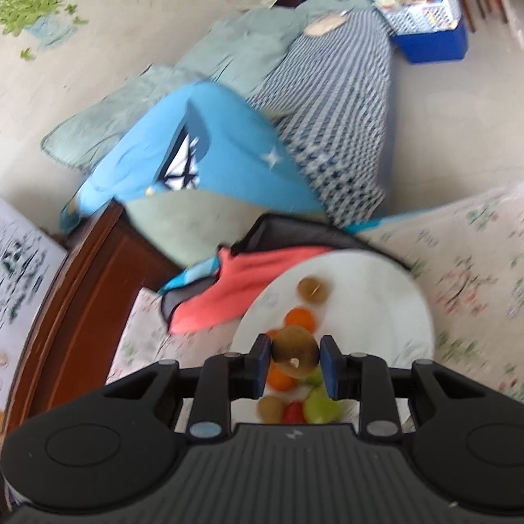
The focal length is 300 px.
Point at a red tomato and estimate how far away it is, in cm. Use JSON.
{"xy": [294, 415], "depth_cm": 22.1}
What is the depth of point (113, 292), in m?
0.431
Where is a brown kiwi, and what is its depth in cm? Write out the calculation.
Location: (294, 348)
Opposite edges: (278, 367), (311, 335)
Size in pixels = √((311 - 278)² + (367 - 335)²) = 46 px
Real size ≈ 2.2 cm
Depth = focal length × real size / size in pixels = 300 × 2.2 / 46 = 14.3 cm
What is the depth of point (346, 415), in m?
0.213
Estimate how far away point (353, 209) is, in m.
0.469
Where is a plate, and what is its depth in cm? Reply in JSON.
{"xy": [374, 312], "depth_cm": 25.1}
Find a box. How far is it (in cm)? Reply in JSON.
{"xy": [441, 46], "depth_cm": 103.9}
